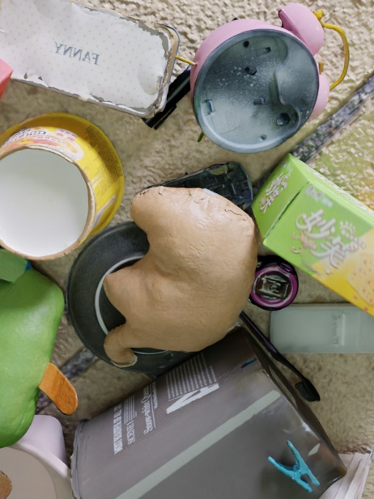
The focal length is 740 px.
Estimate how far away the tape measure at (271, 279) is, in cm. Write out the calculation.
Edges: (273, 255), (273, 311)
True size: about 5.9 cm
Apparent size = 311 - 255 = 56 px
Depth = focal length * true size / apparent size = 740 * 5.9 / 56 = 78.0 cm
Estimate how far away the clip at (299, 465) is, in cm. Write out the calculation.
Edges: (286, 443), (319, 484)
True size: about 4.9 cm
Apparent size = sqrt((319 - 286)^2 + (484 - 443)^2) = 53 px
Depth = focal length * true size / apparent size = 740 * 4.9 / 53 = 68.4 cm
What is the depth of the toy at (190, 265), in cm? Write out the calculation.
Edges: (180, 188), (180, 351)
True size: about 16.2 cm
Apparent size = 351 - 188 = 163 px
Depth = focal length * true size / apparent size = 740 * 16.2 / 163 = 73.5 cm
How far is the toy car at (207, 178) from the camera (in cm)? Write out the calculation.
Edges: (147, 187), (248, 210)
True size: about 10.5 cm
Apparent size = sqrt((248 - 147)^2 + (210 - 187)^2) = 104 px
Depth = focal length * true size / apparent size = 740 * 10.5 / 104 = 74.7 cm
